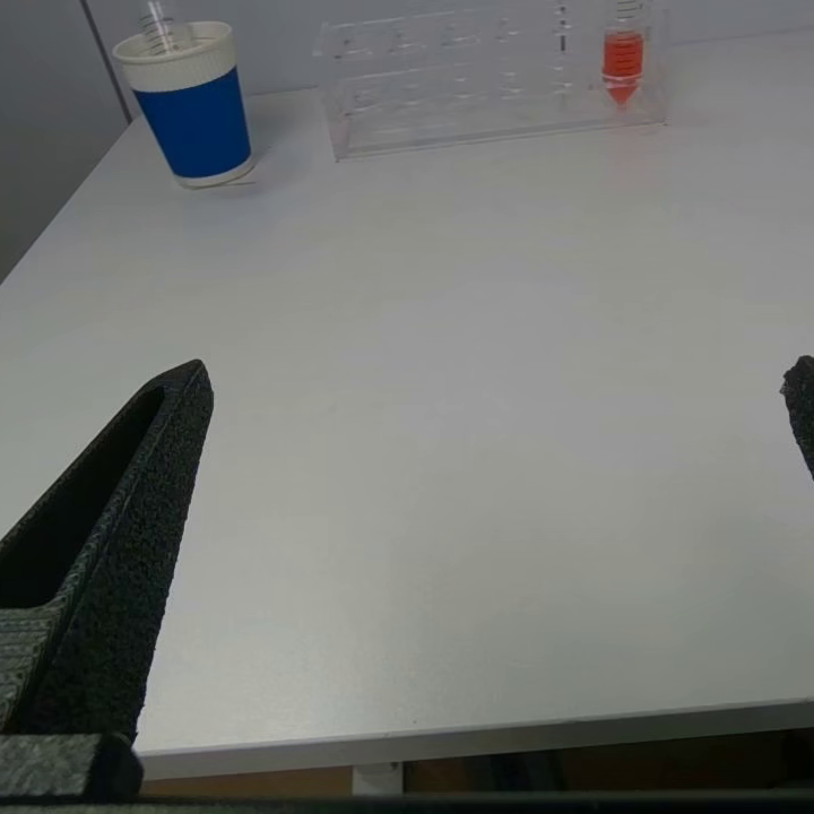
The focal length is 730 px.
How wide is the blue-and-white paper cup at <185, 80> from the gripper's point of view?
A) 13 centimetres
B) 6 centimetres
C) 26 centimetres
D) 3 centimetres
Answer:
B
